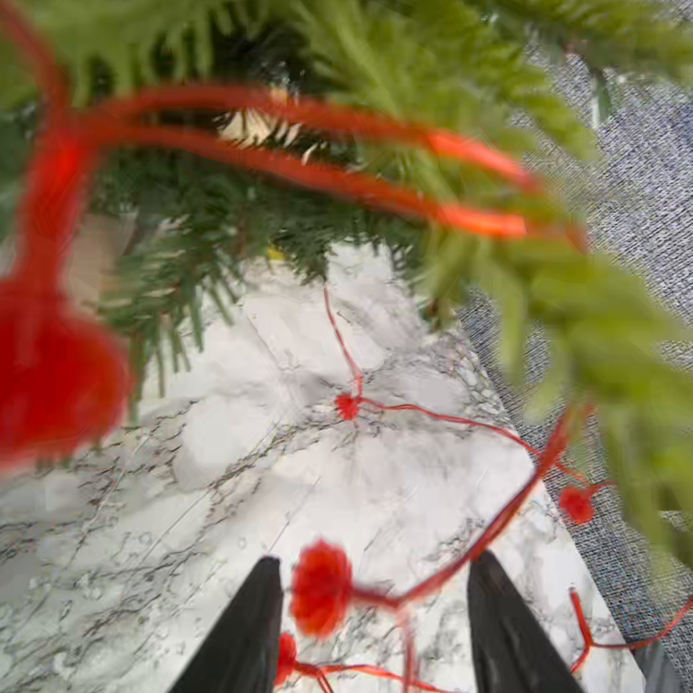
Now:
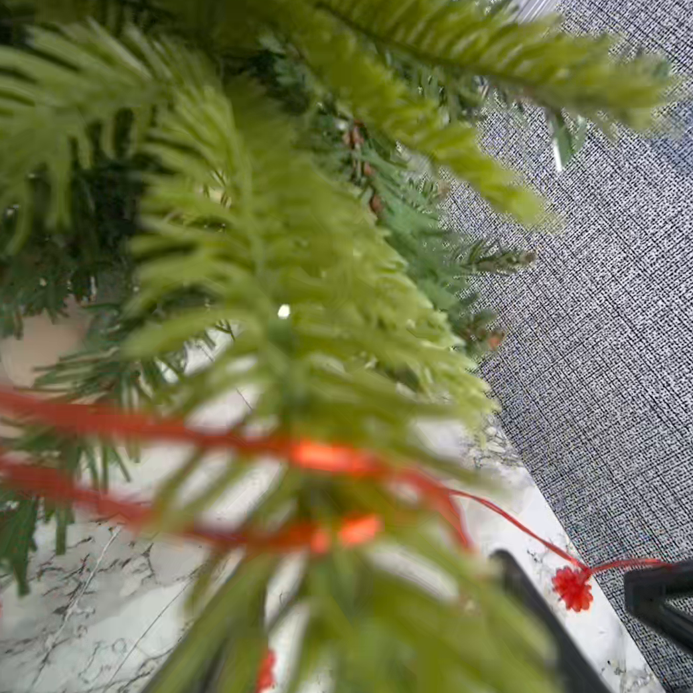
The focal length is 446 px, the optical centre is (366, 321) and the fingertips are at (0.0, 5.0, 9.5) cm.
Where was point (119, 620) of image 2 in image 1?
[145, 516]
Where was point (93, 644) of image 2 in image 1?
[123, 534]
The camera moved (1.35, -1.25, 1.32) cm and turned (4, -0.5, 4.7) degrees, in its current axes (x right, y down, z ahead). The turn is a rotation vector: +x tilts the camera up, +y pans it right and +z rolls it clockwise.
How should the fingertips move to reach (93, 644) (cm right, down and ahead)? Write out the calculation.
Match in image 1: (123, 534)
Lens distortion: small, but non-square pixels can throw off triangulation
Depth by eye ≈ 19.6 cm
Right of the camera ≈ -12.1 cm
Down from the camera ≈ 13.3 cm
From the fingertips = (right, down, depth) − fingertips = (-12.1, 13.3, 19.6) − (0.0, 5.0, 9.5) = (-12.1, 8.3, 10.1) cm
Is that point where the fingertips would close? no
